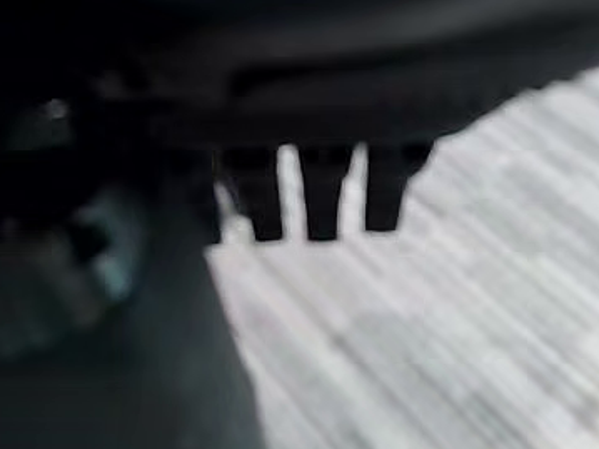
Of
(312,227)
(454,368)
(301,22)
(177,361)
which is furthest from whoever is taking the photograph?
(454,368)

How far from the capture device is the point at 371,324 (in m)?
0.587

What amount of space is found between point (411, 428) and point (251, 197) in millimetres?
504

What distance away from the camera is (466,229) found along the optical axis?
0.620 metres

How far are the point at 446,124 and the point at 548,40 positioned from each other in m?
0.014

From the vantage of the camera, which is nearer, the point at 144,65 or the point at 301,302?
the point at 144,65

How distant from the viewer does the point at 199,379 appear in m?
0.075

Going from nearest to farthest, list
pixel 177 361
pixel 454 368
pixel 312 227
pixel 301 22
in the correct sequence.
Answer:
1. pixel 301 22
2. pixel 177 361
3. pixel 312 227
4. pixel 454 368

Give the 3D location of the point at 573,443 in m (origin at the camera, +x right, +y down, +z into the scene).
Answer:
(0.280, 0.224, 0.497)

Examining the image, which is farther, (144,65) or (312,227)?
(312,227)

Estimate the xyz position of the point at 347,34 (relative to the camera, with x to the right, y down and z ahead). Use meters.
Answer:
(0.005, -0.019, 0.050)

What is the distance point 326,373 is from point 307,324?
0.204 ft

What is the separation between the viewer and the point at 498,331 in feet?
1.834

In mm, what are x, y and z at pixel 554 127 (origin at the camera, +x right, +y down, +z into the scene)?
(339, -128, 663)

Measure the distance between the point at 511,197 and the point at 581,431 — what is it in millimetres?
279

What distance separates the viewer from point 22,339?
0.059 m

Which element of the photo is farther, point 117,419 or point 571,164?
point 571,164

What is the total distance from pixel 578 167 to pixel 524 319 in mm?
218

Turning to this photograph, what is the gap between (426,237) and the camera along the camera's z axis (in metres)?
0.624

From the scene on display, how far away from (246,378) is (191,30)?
58mm

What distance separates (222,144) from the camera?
0.067m

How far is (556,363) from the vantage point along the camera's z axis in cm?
53.4

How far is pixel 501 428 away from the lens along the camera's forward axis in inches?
20.25
